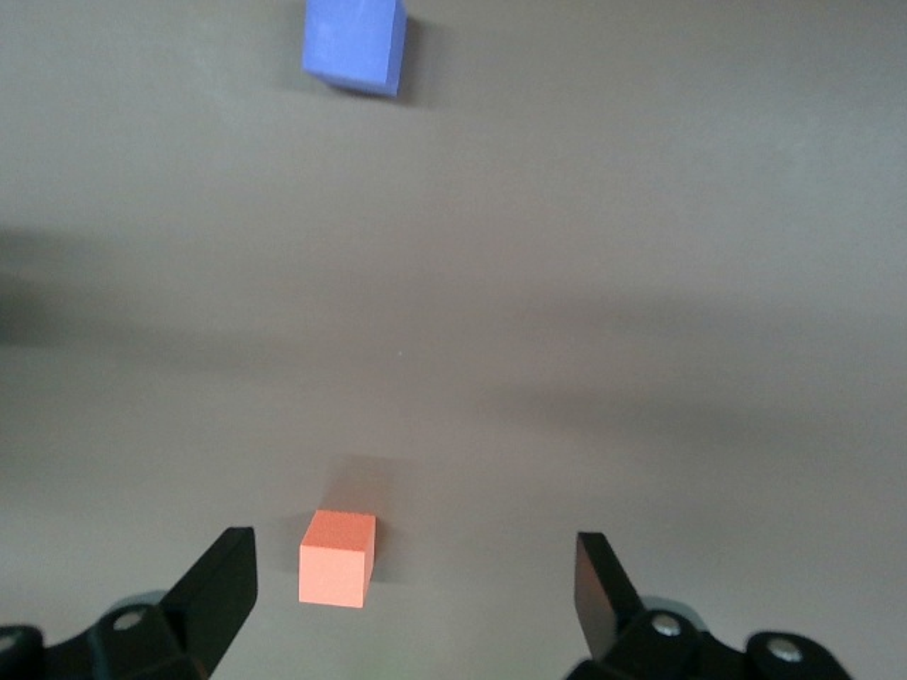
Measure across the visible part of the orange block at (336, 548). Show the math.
True span ≈ 8.3 cm
Opposite edges: (331, 603), (341, 512)
Span in pixels = √((341 - 331)² + (603 - 512)²) = 92 px
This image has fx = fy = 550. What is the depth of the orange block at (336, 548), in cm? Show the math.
Distance = focal length · true span / span in pixels = 550 · 8.3 / 92 = 49.6 cm
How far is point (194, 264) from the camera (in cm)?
47.7
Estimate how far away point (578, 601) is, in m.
0.143
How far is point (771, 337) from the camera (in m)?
0.488
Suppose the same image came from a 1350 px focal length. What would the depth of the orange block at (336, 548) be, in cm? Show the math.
Distance = focal length · true span / span in pixels = 1350 · 8.3 / 92 = 121.8 cm
